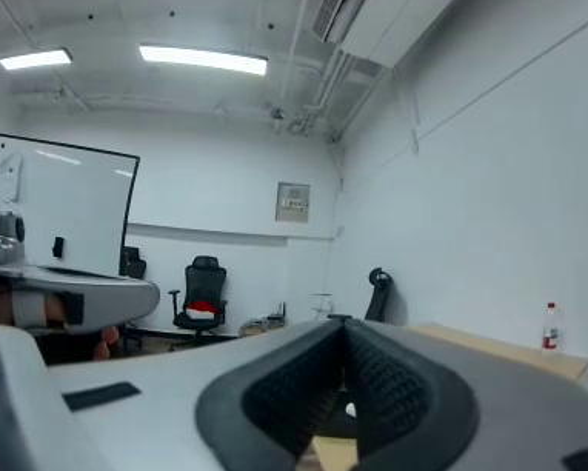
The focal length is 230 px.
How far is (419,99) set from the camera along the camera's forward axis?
1.663m

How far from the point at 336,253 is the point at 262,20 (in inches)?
125.54

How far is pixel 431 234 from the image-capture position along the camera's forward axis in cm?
150.4

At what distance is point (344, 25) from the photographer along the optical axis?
1.437 metres

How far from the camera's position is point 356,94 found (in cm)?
273.2

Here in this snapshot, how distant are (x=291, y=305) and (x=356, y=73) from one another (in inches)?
129.24

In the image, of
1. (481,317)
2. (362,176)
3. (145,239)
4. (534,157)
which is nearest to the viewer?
(534,157)

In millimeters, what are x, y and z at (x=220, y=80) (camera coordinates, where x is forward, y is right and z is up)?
(2734, -1077, 2022)

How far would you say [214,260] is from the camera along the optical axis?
3.234 meters

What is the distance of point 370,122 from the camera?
267.3 cm

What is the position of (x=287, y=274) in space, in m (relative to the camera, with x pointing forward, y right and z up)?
(3.454, -0.108, -0.577)

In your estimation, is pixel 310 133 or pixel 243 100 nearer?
pixel 243 100

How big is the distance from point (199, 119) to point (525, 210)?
408.7cm

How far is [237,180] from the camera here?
3.403 meters

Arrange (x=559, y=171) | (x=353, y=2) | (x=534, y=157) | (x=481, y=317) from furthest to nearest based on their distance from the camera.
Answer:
(x=353, y=2) > (x=481, y=317) > (x=534, y=157) > (x=559, y=171)

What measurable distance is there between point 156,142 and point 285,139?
2.011 metres

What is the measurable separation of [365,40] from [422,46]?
0.680m

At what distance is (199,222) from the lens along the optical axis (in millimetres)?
3271

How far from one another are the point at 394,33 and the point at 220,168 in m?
2.846

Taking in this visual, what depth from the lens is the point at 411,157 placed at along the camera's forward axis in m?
1.772

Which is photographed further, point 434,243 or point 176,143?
point 176,143

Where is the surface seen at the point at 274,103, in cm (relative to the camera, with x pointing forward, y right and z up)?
(312.6, -35.1, 192.0)

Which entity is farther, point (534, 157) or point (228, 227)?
point (228, 227)
